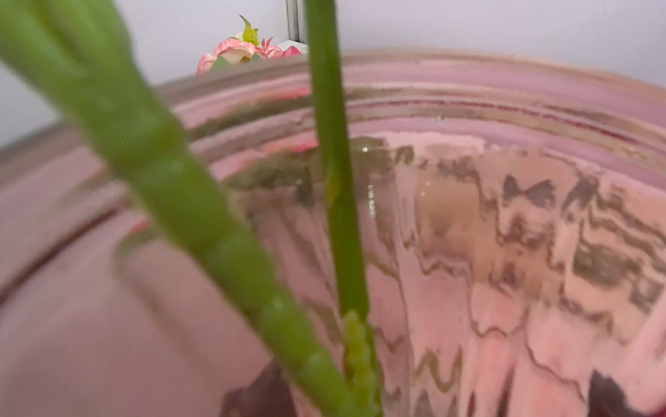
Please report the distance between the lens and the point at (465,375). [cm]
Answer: 12.9 centimeters
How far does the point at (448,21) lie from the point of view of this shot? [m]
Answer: 0.664 meters
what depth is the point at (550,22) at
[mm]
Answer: 569 millimeters
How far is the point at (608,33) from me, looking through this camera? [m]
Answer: 0.528 meters
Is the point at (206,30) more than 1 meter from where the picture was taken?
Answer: No
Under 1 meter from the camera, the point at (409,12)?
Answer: Yes
